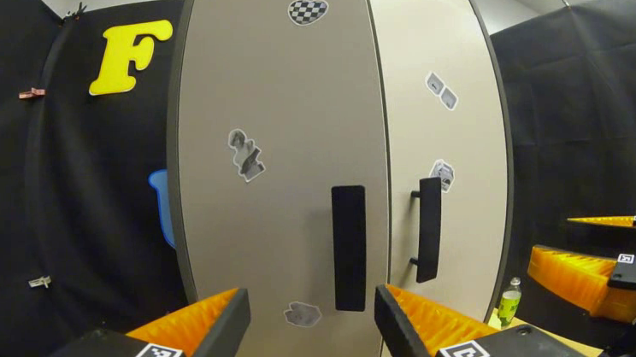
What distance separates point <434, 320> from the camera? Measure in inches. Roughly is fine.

4 inches

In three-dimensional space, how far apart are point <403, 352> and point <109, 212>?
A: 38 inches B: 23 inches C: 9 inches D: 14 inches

A

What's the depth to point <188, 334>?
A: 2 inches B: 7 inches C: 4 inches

C

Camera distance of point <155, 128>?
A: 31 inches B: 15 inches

A

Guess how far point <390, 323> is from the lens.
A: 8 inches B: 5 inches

B

